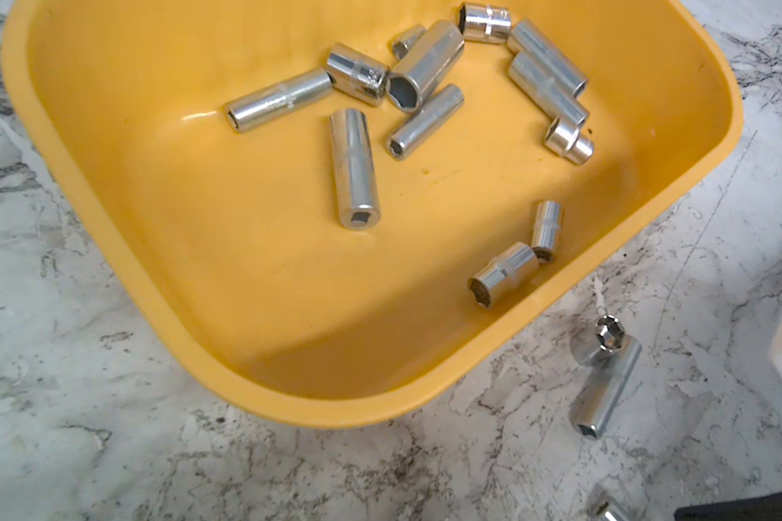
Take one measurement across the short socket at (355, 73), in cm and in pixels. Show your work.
Actual span ~ 2.7 cm
Endpoints: (327, 61), (385, 87)
Span in pixels = sqrt((385 - 327)**2 + (87 - 61)**2) = 64 px
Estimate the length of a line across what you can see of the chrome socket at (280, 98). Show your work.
Actual span ~ 4.5 cm
Endpoints: (228, 120), (329, 79)
Span in pixels = sqrt((329 - 228)**2 + (120 - 79)**2) = 109 px
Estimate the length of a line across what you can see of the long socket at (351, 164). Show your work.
Actual span ~ 4.8 cm
Endpoints: (343, 108), (361, 229)
Span in pixels = sqrt((361 - 343)**2 + (229 - 108)**2) = 122 px
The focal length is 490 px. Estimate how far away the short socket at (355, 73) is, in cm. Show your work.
Depth = focal length * actual span / span in pixels = 490 * 2.7 / 64 = 20.7 cm
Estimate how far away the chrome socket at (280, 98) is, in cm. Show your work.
Depth = focal length * actual span / span in pixels = 490 * 4.5 / 109 = 20.2 cm
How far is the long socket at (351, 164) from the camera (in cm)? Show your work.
Depth = focal length * actual span / span in pixels = 490 * 4.8 / 122 = 19.3 cm
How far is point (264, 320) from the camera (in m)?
0.176
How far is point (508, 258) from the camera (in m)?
0.199
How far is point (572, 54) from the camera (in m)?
0.258
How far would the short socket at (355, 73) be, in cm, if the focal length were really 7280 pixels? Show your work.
Depth = focal length * actual span / span in pixels = 7280 * 2.7 / 64 = 307.1 cm
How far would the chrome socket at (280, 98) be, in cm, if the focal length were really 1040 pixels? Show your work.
Depth = focal length * actual span / span in pixels = 1040 * 4.5 / 109 = 42.9 cm
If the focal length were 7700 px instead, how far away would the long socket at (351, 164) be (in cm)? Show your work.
Depth = focal length * actual span / span in pixels = 7700 * 4.8 / 122 = 303.0 cm
